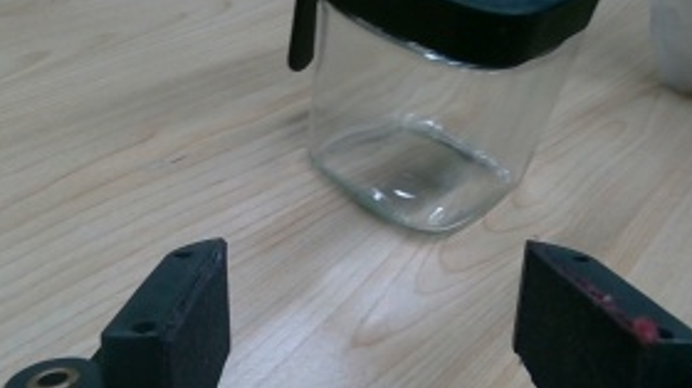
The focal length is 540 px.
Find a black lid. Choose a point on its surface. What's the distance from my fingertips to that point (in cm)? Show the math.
Where the fingertips would meet: at (367, 285), depth ≈ 11.4 cm
Black lid: at (490, 8), depth ≈ 13.5 cm
Ahead = object depth - fingertip depth = 13.5 - 11.4 = 2.1 cm
Right of the fingertips ≈ 3.3 cm
Down from the fingertips ≈ -6.8 cm
Distance = √(ahead² + right² + down²) = √(2.1² + 3.3² + (-6.8)²) = 7.8 cm
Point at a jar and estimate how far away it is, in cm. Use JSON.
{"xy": [451, 28], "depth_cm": 14.0}
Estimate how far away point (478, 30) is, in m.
0.136
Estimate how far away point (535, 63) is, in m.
0.153
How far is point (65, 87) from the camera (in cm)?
24.4
